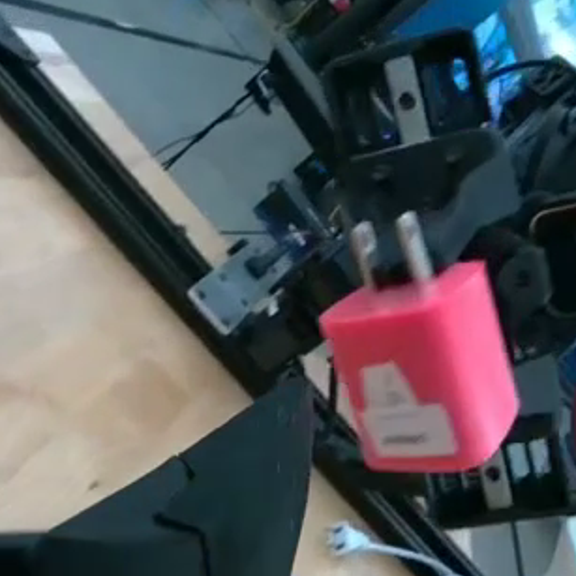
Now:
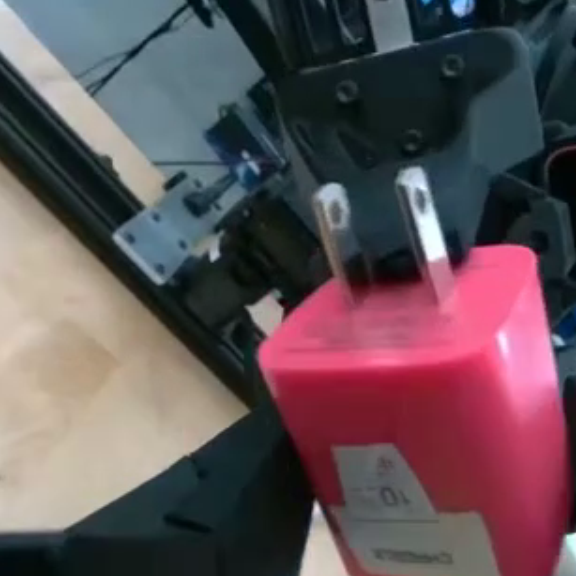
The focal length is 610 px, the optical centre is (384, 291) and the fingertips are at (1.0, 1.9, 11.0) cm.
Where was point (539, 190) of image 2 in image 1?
[524, 240]
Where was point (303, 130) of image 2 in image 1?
[351, 198]
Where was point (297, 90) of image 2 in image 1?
[346, 172]
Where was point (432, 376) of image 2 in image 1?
[413, 320]
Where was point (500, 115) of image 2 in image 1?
[482, 186]
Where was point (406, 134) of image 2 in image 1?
[422, 200]
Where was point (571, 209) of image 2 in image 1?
[548, 254]
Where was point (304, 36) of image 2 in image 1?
[353, 133]
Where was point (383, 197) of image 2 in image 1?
[393, 232]
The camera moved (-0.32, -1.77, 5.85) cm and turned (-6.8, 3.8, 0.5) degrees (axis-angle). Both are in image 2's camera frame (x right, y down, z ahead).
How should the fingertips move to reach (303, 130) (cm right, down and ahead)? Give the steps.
Same point in image 1: (351, 198)
Lens distortion: small
Corrected for the turn = (351, 198) rotated by (6.8, -3.8, -0.5) degrees = (308, 122)
Disparity in y = 122 − 130 = -8 px, too small to triangulate
Depth by eye ≈ 13.9 cm
Right of the camera = (x − centre x) × depth ÷ focal length = (303 − 384) × 13.9 ÷ 610 = -1.8 cm
Down from the camera = (y − centre y) × depth ÷ focal length = (130 − 291) × 13.9 ÷ 610 = -3.7 cm
Offset = (right, down, depth) − fingertips = (-1.8, -3.7, 13.9) − (1.0, 1.9, 11.0) = (-2.8, -5.6, 2.9) cm
Is that point where the fingertips would close? no
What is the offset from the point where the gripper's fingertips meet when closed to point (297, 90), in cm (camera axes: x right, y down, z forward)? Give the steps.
Same point in image 1: (346, 172)
Lens distortion: small, but the shift is too small to rely on once the turn is undone
Depth by eye ≈ 14.0 cm
Right of the camera = (x − centre x) × depth ÷ focal length = (297 − 384) × 14.0 ÷ 610 = -2.0 cm
Down from the camera = (y − centre y) × depth ÷ focal length = (90 − 291) × 14.0 ÷ 610 = -4.6 cm
Offset = (right, down, depth) − fingertips = (-2.0, -4.6, 14.0) − (1.0, 1.9, 11.0) = (-3.0, -6.5, 3.0) cm
Is that point where the fingertips would close? no
